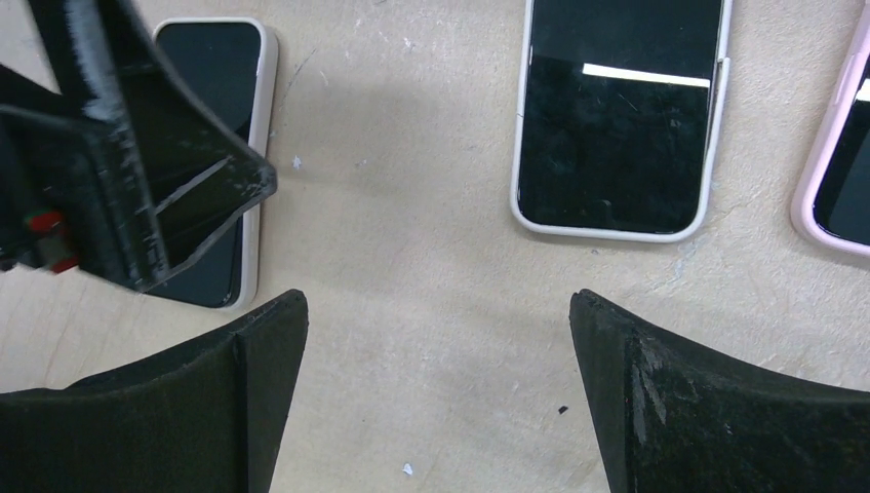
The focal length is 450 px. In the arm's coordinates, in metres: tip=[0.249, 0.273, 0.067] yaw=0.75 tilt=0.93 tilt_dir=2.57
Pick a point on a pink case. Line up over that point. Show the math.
Pink case: at (820, 157)
Where the gripper would land: (479, 285)
Offset right in the image ≈ 0.128 m
Offset up in the image ≈ 0.049 m
Image right, in the arm's axes = (cos(yaw), sin(yaw)) = (cos(0.75), sin(0.75)) = (0.732, 0.682)
Image up, in the arm's axes = (-sin(yaw), cos(yaw)) = (-0.682, 0.732)
Move = offset right * image right + offset up * image up = 0.128 * (0.732, 0.682) + 0.049 * (-0.682, 0.732) = (0.060, 0.123) m
Target = tip + move = (0.249, 0.273) + (0.060, 0.123) = (0.309, 0.396) m
Distance to move = sqrt(0.060^2 + 0.123^2) = 0.137 m
Lined up before moving (within 0.02 m)? 0.137 >= 0.02, so no
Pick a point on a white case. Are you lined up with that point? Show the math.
White case: at (621, 114)
Where the gripper would land: (479, 285)
Offset right in the image ≈ 0.061 m
Offset up in the image ≈ 0.069 m
Image right, in the arm's axes = (cos(yaw), sin(yaw)) = (cos(0.75), sin(0.75)) = (0.732, 0.682)
Image up, in the arm's axes = (-sin(yaw), cos(yaw)) = (-0.682, 0.732)
Move = offset right * image right + offset up * image up = 0.061 * (0.732, 0.682) + 0.069 * (-0.682, 0.732) = (-0.002, 0.092) m
Target = tip + move = (0.249, 0.273) + (-0.002, 0.092) = (0.247, 0.365) m
Distance to move = sqrt((-0.002)^2 + 0.092^2) = 0.092 m
Lined up (within 0.02 m)? 0.092 >= 0.02, so no
